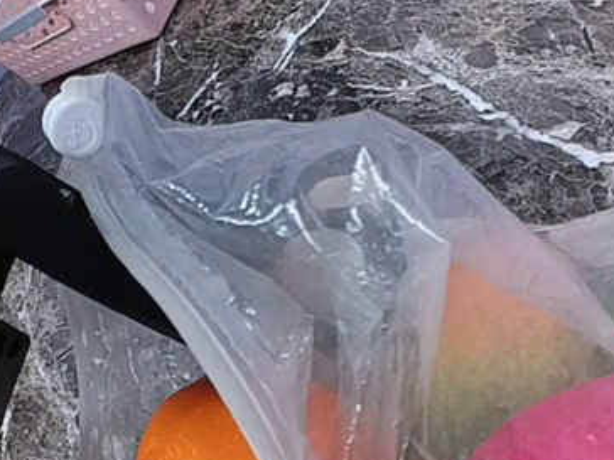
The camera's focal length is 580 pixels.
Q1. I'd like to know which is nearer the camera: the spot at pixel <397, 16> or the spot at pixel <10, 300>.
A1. the spot at pixel <397, 16>

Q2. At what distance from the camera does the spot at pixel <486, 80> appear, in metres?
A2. around 0.238 metres

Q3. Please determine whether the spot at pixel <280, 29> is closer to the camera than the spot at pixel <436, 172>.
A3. no

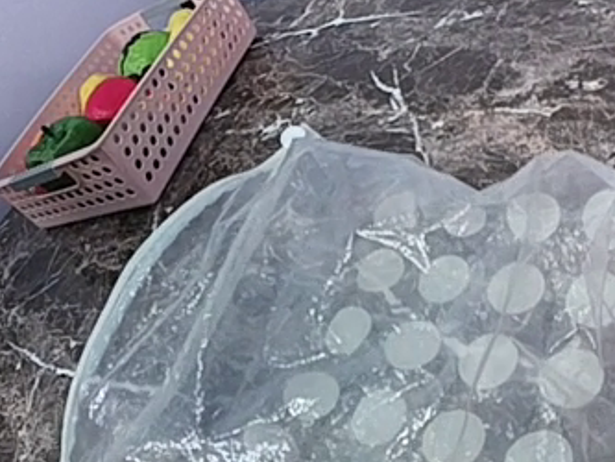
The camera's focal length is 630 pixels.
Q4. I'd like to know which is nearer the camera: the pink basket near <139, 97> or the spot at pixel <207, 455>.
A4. the spot at pixel <207, 455>

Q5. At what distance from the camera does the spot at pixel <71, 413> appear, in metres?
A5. around 0.272 metres

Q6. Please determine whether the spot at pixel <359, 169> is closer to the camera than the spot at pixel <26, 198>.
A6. yes

